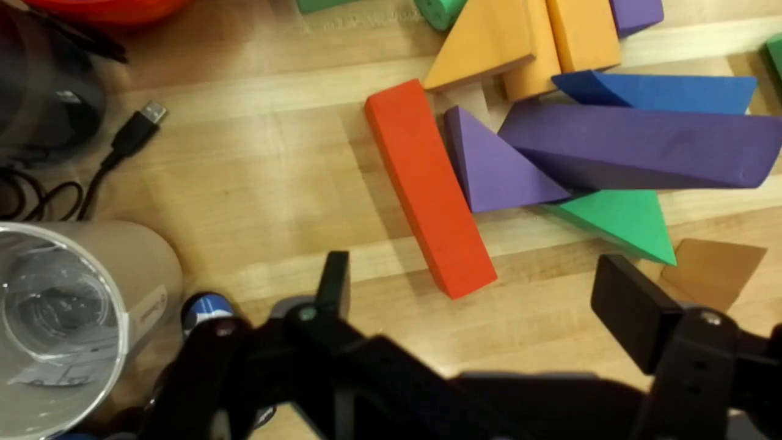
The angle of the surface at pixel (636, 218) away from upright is 87 deg.
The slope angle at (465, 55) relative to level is 33 deg.
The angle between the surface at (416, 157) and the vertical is 87 deg.
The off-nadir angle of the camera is 9 deg.
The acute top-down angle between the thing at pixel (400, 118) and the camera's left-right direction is 67 deg.
